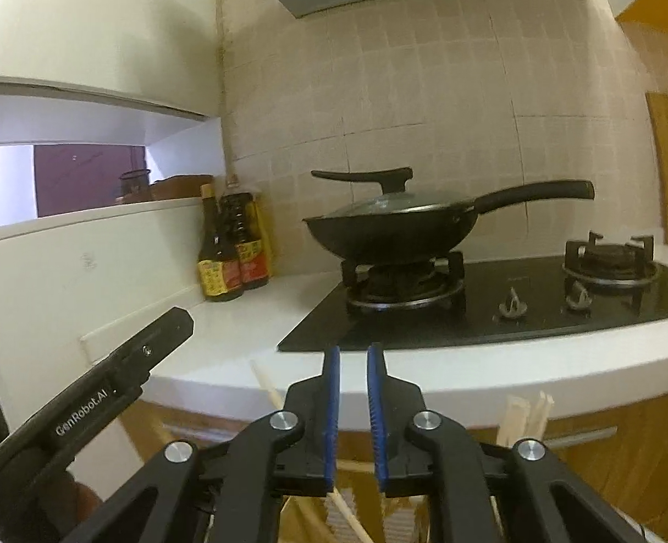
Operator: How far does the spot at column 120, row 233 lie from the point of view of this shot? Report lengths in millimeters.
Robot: Approximately 571 millimeters.
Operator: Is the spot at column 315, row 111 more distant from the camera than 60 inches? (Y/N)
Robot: N
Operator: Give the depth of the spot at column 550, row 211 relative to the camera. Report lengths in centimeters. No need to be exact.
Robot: 74 centimeters or so.
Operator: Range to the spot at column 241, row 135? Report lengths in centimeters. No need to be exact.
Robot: Depth: 93 centimeters.
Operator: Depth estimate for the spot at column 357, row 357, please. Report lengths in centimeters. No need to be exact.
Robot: Its depth is about 39 centimeters.
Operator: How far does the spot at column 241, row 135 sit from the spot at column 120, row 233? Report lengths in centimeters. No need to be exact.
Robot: It comes to 51 centimeters.
